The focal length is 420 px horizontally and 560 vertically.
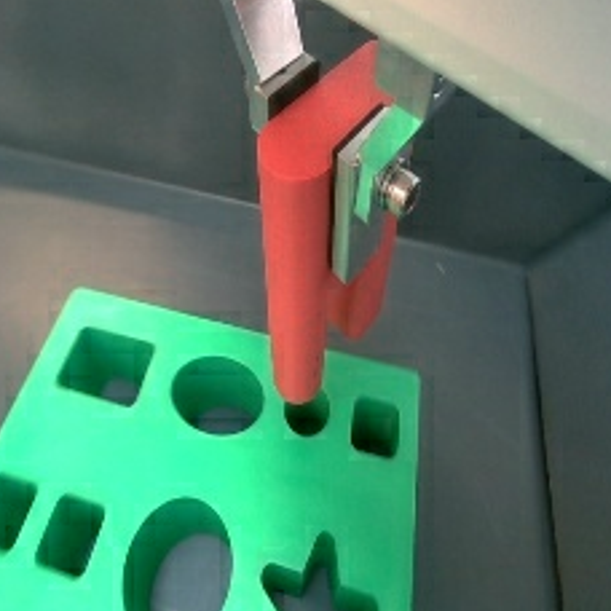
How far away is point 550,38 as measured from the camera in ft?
0.206

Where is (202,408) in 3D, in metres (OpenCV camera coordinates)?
(-0.071, 0.054, 0.287)

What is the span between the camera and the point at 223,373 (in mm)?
268

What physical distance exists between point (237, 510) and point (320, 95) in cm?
16.0

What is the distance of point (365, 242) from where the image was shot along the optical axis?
13.4cm

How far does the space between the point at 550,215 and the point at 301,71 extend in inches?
11.40

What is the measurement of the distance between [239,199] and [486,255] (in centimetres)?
22.8

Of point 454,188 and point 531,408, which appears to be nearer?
point 531,408

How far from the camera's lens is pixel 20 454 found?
0.225m

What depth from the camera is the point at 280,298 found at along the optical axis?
143mm

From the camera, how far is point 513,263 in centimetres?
36.9

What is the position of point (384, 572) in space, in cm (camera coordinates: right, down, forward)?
(3.9, 9.9, 20.5)

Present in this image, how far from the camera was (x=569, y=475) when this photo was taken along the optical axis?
26.5 centimetres

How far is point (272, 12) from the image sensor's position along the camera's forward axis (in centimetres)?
12.0

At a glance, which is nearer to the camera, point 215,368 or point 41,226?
point 215,368

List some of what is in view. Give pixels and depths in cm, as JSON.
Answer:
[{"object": "green block", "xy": [113, 478], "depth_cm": 22.1}]

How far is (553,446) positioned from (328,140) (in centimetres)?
25.1
